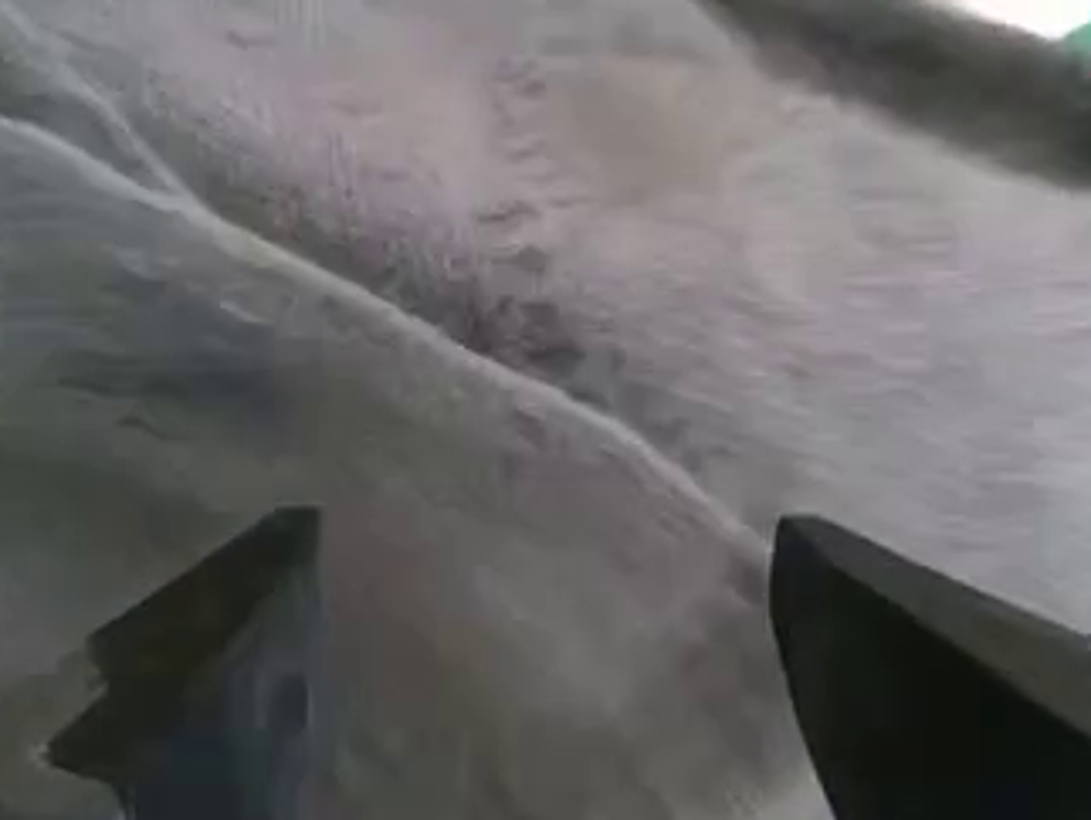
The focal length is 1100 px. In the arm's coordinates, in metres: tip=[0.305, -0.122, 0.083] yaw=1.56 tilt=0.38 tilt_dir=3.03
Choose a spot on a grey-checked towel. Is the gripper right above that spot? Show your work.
Grey-checked towel: at (184, 181)
Spot straight below the gripper: (547, 542)
Offset right in the picture ≈ -0.037 m
Offset up in the picture ≈ 0.037 m
Picture right, in the arm's axes = (cos(yaw), sin(yaw)) = (cos(1.56), sin(1.56)) = (0.011, 1.000)
Picture up, in the arm's axes = (-sin(yaw), cos(yaw)) = (-1.000, 0.011)
Move = offset right · picture right + offset up · picture up = -0.037 · (0.011, 1.000) + 0.037 · (-1.000, 0.011) = (-0.037, -0.037) m
New position = tip + move = (0.305, -0.122) + (-0.037, -0.037) = (0.268, -0.159) m
Length of the move = √((-0.037)² + (-0.037)²) = 0.052 m
Lined up (within 0.02 m)? 0.052 ≥ 0.02, so no
